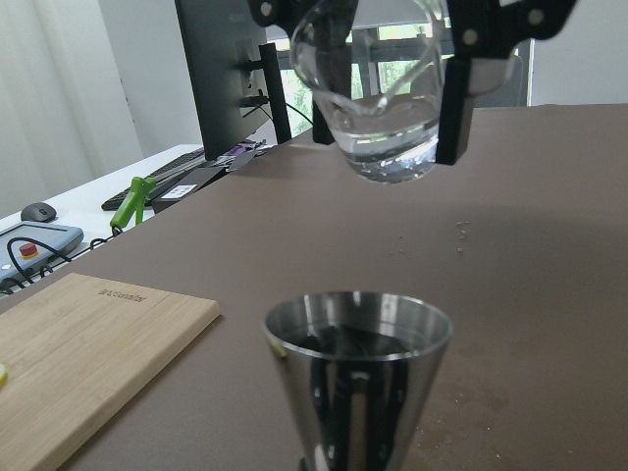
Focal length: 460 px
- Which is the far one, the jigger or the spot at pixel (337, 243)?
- the spot at pixel (337, 243)
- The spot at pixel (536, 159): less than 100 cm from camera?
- yes
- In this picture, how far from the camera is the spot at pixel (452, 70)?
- 16 cm
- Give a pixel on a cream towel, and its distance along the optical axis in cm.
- cream towel not found
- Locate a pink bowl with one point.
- no pink bowl in this image
